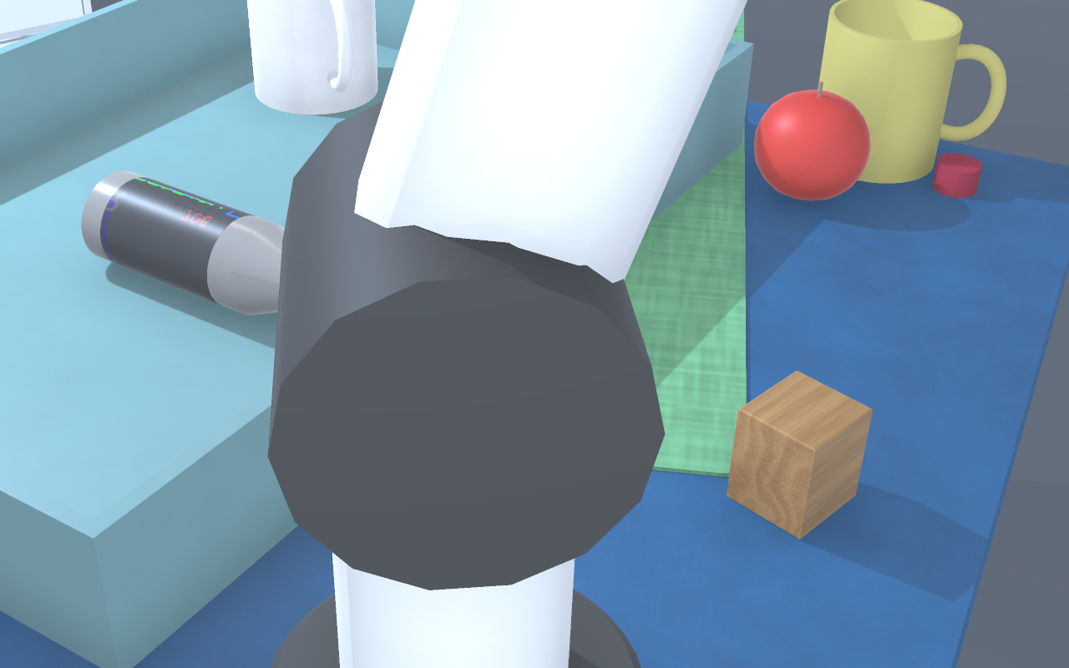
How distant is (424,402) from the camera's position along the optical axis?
0.380 metres

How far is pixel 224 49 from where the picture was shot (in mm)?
1085

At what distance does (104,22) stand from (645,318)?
0.448 m

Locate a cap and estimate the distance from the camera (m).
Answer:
[957,175], 0.935 m

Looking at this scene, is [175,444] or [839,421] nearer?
[839,421]

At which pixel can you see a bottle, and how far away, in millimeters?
[185, 241], 769 millimeters

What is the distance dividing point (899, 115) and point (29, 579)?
0.623m

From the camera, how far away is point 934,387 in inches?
29.85

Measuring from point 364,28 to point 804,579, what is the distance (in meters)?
0.550

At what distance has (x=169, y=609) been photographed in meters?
0.581

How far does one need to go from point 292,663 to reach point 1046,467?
5.088 ft

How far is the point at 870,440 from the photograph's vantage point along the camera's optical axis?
717 mm

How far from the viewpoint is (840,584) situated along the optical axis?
0.628 meters

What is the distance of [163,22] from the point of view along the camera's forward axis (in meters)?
1.020

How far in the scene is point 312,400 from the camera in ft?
1.233

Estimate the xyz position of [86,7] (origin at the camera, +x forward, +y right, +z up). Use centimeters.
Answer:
(230.6, -73.5, 53.6)

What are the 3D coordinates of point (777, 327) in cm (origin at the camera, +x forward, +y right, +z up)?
(80.3, 13.9, 0.4)

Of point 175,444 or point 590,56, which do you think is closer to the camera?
point 590,56

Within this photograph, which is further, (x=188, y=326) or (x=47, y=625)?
(x=188, y=326)
